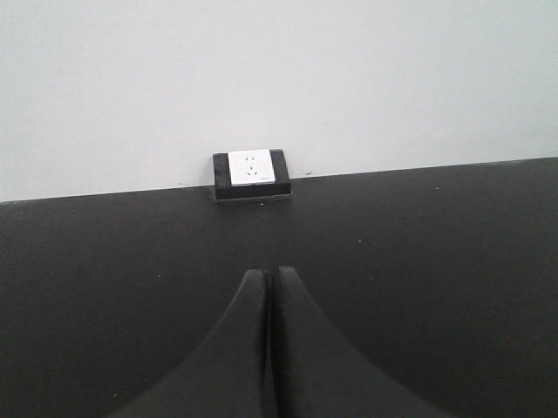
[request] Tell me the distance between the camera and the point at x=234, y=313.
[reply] 89 millimeters
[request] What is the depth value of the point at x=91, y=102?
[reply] 792 millimeters
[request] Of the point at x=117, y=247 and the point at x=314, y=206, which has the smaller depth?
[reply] the point at x=117, y=247
